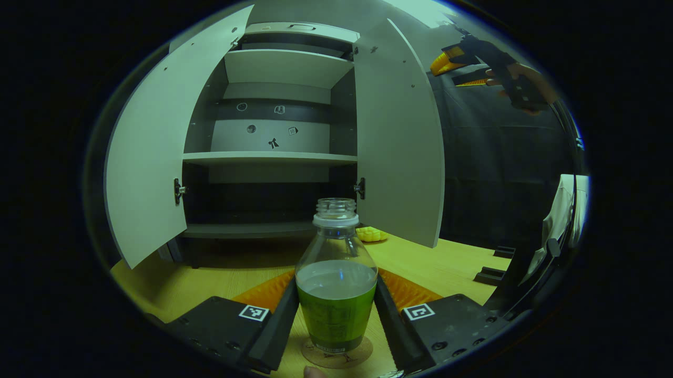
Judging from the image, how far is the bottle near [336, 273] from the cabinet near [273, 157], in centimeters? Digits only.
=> 34.0
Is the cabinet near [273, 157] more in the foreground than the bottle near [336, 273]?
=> no
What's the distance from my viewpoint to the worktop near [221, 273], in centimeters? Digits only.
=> 31.4
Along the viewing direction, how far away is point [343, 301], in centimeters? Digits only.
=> 8.8
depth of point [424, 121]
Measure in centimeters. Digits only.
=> 24.4
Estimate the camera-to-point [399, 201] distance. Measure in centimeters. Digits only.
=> 31.7
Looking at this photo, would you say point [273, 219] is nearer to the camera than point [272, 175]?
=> yes
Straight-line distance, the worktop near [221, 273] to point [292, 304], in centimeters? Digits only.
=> 38.0
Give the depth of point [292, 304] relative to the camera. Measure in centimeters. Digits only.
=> 9.2
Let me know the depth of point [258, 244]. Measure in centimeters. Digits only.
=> 53.9
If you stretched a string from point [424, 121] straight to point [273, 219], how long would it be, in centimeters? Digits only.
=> 48.1
